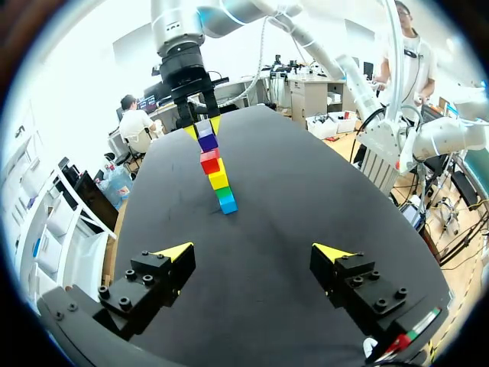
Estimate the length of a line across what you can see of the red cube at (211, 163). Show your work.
Real size ≈ 4.1 cm
Edge pixels: (208, 151), (214, 172)
Size in pixels = √((214 - 208)² + (172 - 151)²) = 22 px
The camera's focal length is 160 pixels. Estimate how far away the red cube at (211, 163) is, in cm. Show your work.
Distance from the camera = focal length · real size / size in pixels = 160 · 4.1 / 22 = 29.8 cm
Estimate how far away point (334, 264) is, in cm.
7.7
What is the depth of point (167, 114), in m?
2.616
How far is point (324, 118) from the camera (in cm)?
192.8
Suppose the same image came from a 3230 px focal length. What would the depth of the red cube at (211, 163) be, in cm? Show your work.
Distance from the camera = focal length · real size / size in pixels = 3230 · 4.1 / 22 = 602.0 cm
